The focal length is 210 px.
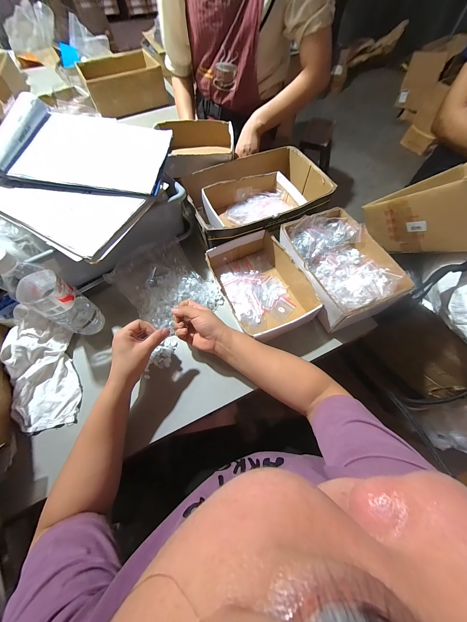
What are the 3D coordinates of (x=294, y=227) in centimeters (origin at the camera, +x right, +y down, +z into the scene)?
(14.1, -19.2, 49.2)

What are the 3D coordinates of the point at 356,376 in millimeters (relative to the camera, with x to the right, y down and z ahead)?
(412, 219, 717)

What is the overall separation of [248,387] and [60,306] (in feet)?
1.208

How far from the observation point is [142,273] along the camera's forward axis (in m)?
0.464

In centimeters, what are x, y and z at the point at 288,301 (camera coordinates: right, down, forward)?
(12.8, -2.2, 50.0)

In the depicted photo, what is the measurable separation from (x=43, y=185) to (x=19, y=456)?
50.0 cm

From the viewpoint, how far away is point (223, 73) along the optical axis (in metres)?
0.653

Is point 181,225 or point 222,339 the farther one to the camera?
point 181,225

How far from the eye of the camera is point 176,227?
528 mm

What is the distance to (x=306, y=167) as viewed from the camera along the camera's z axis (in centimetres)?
57.5

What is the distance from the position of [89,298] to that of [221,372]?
33.2 cm

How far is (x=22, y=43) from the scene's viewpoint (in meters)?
1.200

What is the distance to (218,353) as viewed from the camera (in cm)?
39.3

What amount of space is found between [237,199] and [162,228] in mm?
260

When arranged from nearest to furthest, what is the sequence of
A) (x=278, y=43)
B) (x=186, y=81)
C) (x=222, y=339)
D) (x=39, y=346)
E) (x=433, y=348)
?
(x=222, y=339) < (x=39, y=346) < (x=433, y=348) < (x=278, y=43) < (x=186, y=81)

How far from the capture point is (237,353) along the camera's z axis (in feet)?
1.264

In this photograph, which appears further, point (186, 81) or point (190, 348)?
point (186, 81)

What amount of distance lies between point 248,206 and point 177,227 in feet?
0.737

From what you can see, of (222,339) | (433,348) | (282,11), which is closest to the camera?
(222,339)

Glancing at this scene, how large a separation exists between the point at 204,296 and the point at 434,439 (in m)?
0.835

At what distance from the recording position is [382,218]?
49.4 centimetres

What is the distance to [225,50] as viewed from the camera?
2.003ft
